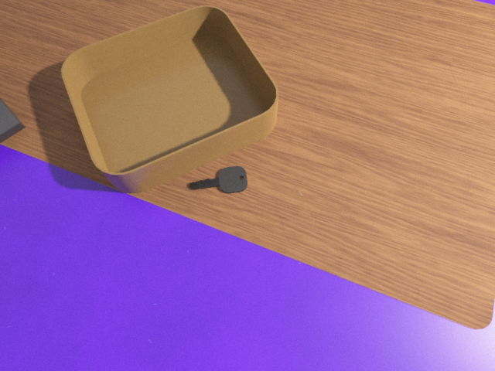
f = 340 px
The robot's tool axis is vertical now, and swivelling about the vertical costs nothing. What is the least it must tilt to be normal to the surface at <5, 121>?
approximately 29°
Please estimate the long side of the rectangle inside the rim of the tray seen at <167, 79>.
approximately 0.158 m
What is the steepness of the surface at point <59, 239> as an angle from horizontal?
approximately 0°
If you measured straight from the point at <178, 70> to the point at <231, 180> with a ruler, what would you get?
approximately 0.135 m
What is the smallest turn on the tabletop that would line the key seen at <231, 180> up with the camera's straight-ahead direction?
approximately 85°
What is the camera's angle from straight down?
approximately 24°
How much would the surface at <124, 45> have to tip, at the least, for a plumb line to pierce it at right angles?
approximately 90°
